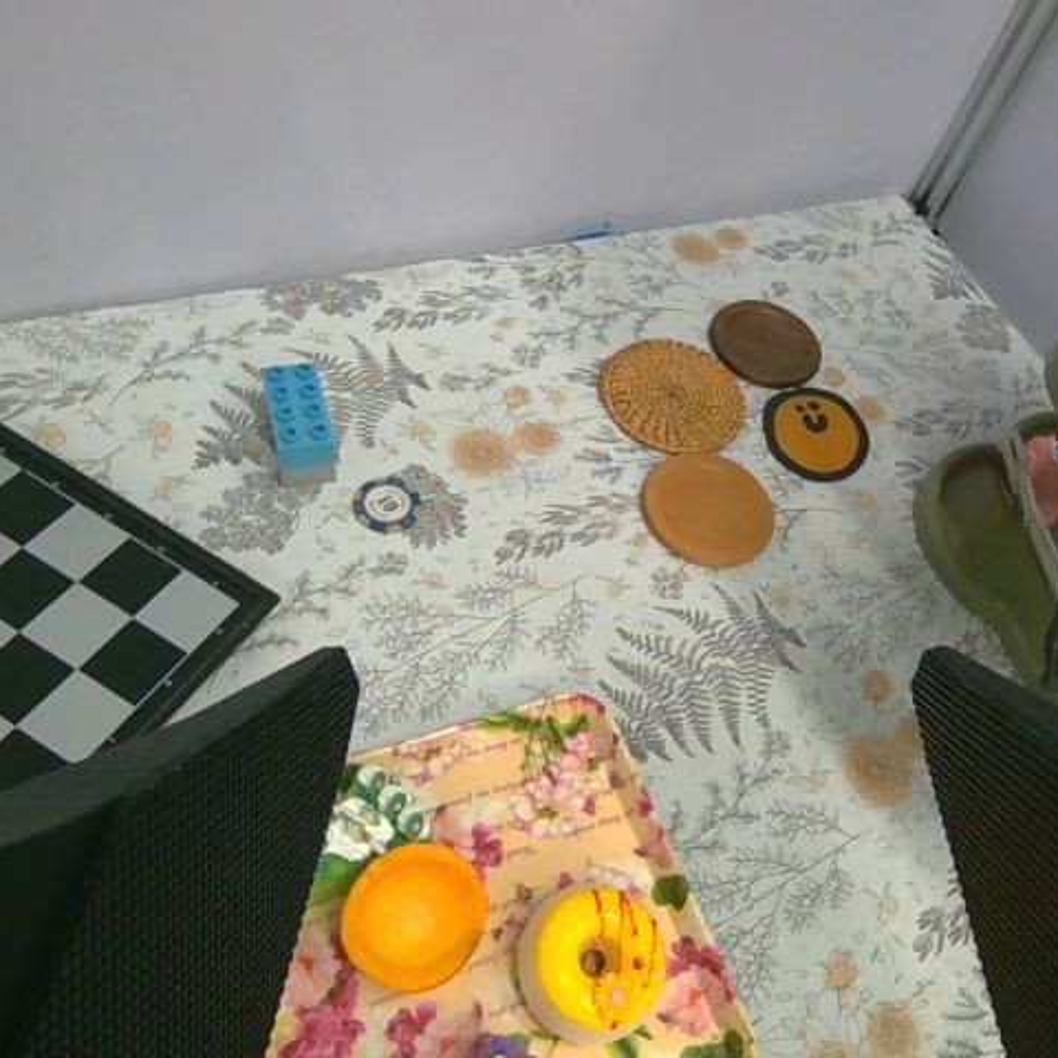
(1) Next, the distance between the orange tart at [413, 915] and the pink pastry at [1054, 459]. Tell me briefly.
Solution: Around 0.513 m.
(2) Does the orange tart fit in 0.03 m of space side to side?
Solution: No
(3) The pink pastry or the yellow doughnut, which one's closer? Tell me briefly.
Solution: Looks like the yellow doughnut.
